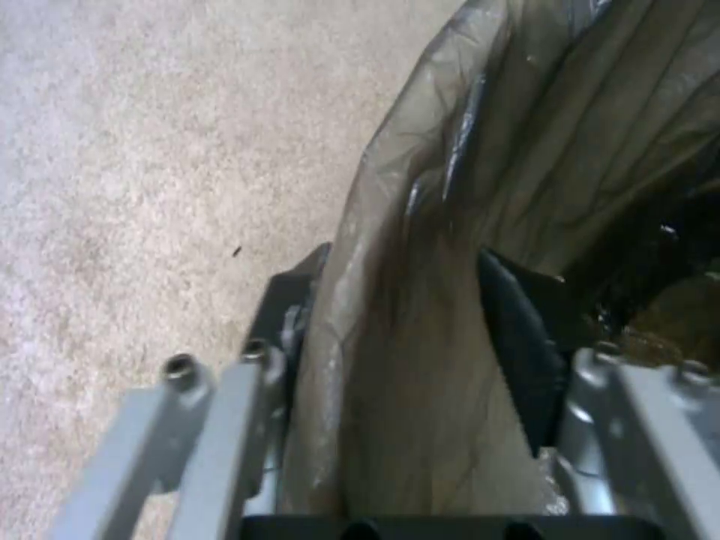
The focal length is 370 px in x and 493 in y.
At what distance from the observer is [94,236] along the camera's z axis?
1.130ft

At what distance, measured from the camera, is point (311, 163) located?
0.368 metres

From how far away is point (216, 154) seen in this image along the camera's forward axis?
36.8cm

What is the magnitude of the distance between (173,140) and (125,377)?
17.9 centimetres

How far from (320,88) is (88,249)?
254mm

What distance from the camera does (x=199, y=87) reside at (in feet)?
1.287

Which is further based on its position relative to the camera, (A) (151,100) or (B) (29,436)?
(A) (151,100)

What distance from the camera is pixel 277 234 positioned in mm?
345

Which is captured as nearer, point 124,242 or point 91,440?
point 91,440

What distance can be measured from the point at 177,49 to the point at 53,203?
0.573 feet

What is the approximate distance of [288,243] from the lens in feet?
1.125

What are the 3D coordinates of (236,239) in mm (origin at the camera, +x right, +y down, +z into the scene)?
(-116, -26, 343)

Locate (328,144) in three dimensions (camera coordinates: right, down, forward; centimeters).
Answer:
(-3.4, -10.1, 37.5)

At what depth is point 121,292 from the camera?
330 millimetres

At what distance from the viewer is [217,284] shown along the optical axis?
1.088 feet

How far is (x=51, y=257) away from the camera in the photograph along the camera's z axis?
33.9 centimetres

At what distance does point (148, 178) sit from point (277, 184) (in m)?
0.127

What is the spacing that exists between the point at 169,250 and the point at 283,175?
11.8cm

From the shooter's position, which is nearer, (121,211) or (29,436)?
(29,436)

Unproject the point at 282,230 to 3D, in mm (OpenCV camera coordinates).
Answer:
(-74, -33, 346)

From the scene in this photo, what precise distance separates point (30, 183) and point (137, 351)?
184 mm
